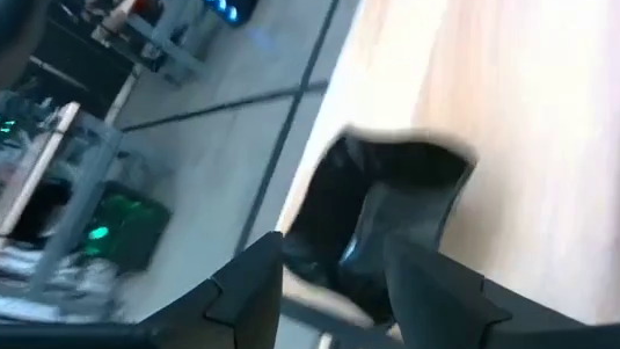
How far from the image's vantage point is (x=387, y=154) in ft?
0.583

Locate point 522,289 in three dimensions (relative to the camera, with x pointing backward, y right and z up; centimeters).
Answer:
(-16.0, 9.1, -4.9)

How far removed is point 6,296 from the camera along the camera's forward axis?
2.097m

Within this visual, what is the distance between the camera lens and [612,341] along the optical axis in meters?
0.038

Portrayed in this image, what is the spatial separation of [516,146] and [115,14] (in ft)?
10.981

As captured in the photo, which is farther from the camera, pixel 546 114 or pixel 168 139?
pixel 168 139

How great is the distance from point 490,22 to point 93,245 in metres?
2.522

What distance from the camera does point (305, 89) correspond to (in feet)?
7.283

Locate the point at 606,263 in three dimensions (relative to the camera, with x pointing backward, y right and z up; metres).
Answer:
(-0.144, 0.114, -0.034)

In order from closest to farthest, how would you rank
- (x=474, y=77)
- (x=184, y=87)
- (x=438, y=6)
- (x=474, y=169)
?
(x=474, y=169) → (x=474, y=77) → (x=438, y=6) → (x=184, y=87)

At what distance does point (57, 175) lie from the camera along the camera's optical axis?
8.041 feet

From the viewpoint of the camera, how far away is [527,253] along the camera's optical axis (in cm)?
16.4

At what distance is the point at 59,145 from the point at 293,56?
62.91 inches

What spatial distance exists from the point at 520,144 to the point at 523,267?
62mm

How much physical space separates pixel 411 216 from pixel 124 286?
2.816 meters

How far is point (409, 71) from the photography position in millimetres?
265

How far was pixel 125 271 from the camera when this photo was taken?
8.468 ft

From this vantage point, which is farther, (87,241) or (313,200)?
(87,241)

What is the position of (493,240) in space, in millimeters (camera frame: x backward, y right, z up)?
(-177, 86, -31)

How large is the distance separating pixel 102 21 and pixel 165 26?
474 mm

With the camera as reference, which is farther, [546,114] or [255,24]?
[255,24]

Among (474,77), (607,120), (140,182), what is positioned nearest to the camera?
(607,120)

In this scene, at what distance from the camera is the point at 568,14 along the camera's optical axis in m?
0.204
